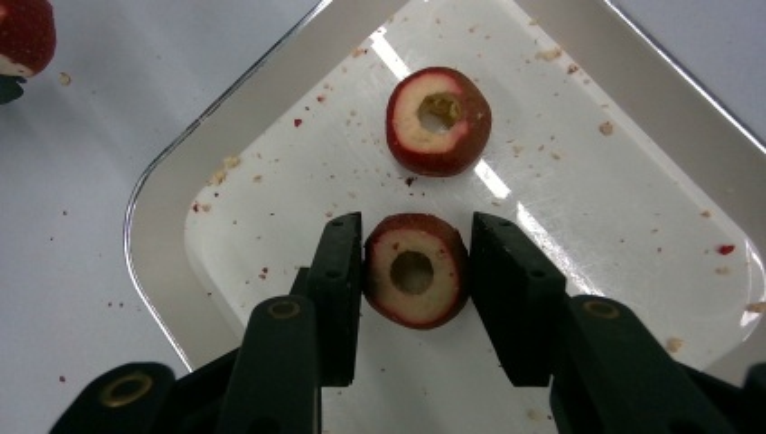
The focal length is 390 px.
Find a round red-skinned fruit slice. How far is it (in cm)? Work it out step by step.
Pixel: (416, 254)
Edge pixels: (415, 214), (415, 328)
Size in pixels = 328 - 214 = 114 px
True size ≈ 2.4 cm
Distance = focal length * true size / size in pixels = 390 * 2.4 / 114 = 8.2 cm
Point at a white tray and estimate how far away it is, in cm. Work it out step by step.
Pixel: (620, 217)
Edge pixels: (141, 181), (703, 183)
Size in pixels = sqrt((703 - 141)^2 + (183 - 181)^2) = 562 px
True size ≈ 15.9 cm
Distance = focal length * true size / size in pixels = 390 * 15.9 / 562 = 11.0 cm
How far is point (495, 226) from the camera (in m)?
0.086
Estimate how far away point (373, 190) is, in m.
0.122
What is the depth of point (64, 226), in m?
0.148
